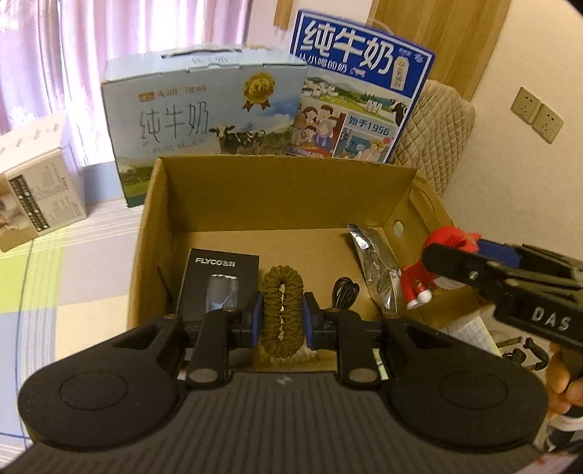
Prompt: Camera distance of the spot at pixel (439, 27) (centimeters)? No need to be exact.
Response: Depth: 42 centimeters.

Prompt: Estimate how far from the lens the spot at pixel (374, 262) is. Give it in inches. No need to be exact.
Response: It's roughly 13 inches from the lens.

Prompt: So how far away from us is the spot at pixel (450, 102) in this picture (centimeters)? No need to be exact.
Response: Looks like 57 centimeters.

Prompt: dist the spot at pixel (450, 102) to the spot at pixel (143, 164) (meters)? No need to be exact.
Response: That's roughly 0.73 meters.

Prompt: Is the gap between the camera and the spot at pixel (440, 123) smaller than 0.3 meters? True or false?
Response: false

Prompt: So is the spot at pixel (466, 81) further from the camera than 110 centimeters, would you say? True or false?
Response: false

